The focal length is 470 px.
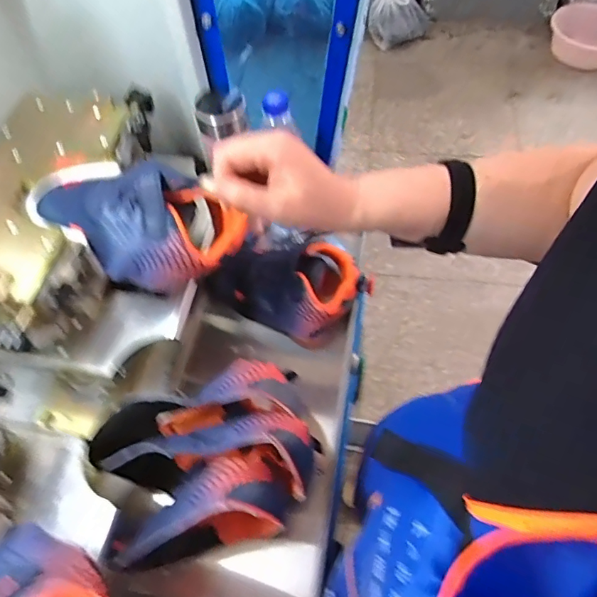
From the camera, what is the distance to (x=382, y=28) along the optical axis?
246.0 centimetres

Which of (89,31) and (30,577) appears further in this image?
(89,31)

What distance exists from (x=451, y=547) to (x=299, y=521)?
32.3cm

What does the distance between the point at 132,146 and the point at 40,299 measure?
0.223m

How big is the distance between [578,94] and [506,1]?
68.1 cm

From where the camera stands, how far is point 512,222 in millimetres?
399

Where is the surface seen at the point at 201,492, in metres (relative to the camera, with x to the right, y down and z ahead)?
(-0.091, 0.181, 0.444)

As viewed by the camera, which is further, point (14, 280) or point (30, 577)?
point (14, 280)

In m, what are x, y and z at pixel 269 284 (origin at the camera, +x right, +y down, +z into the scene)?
(-0.041, -0.019, 0.654)

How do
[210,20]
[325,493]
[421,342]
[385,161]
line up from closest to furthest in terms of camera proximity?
[210,20] → [325,493] → [421,342] → [385,161]

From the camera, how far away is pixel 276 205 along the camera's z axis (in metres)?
0.366

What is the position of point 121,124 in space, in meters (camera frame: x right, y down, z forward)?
(-0.205, -0.203, 0.551)

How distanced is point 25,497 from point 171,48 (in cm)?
51.0

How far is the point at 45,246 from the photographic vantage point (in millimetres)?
456

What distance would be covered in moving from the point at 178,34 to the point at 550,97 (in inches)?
80.93

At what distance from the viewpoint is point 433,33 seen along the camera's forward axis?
2470mm

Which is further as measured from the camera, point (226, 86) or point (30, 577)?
point (226, 86)

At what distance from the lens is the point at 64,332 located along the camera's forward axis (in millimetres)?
495

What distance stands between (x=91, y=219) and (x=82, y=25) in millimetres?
277

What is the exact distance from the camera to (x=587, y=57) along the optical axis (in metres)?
2.192

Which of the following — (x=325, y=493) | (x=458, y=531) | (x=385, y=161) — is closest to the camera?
(x=458, y=531)

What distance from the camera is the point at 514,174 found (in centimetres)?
37.4

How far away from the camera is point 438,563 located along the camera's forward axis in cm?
29.7
